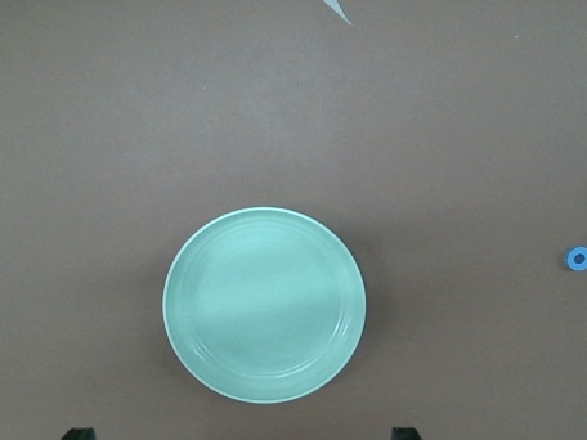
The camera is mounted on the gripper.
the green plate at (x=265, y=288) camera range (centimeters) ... 50.5
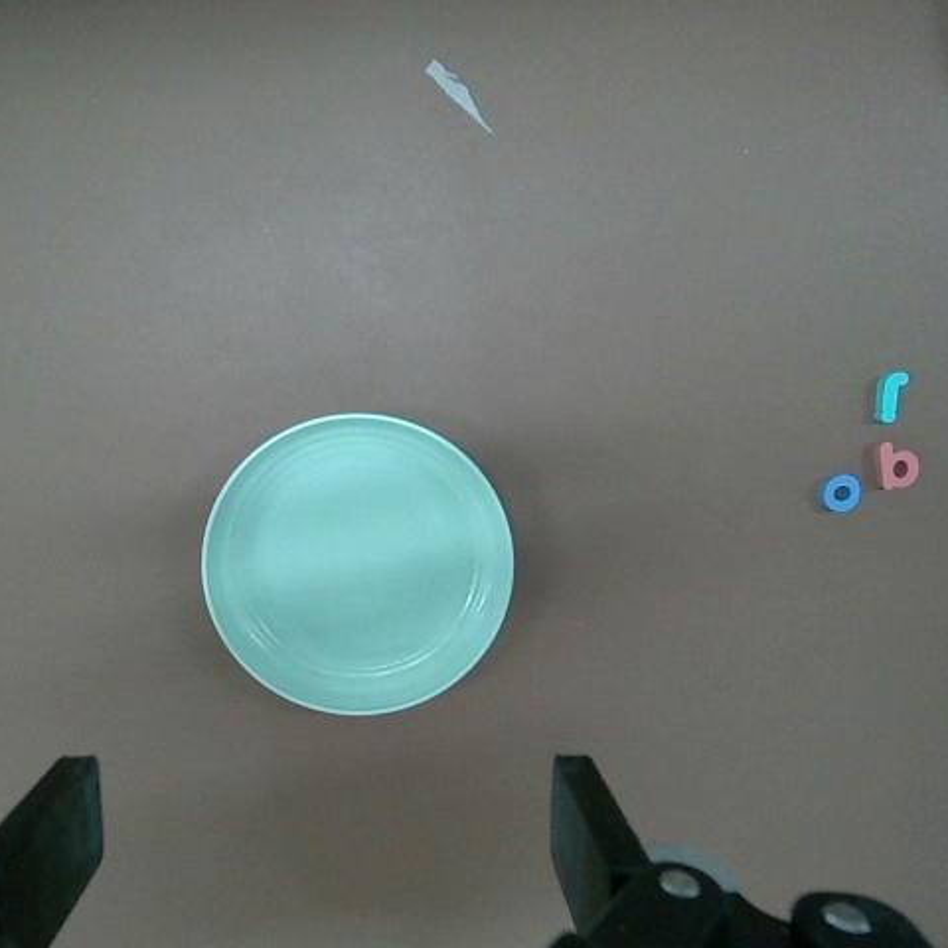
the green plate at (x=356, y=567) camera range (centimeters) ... 50.7
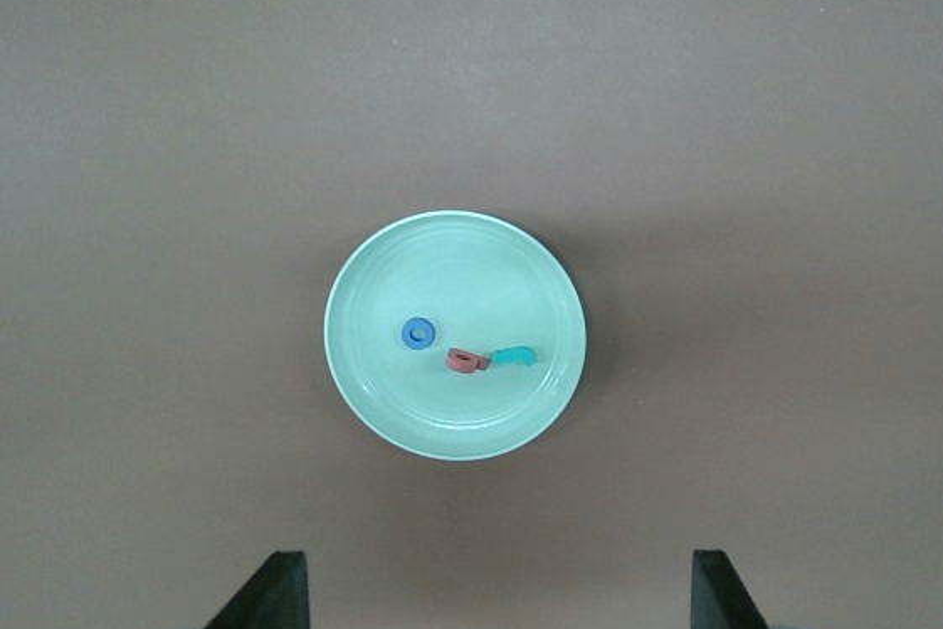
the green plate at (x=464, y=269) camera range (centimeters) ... 50.1
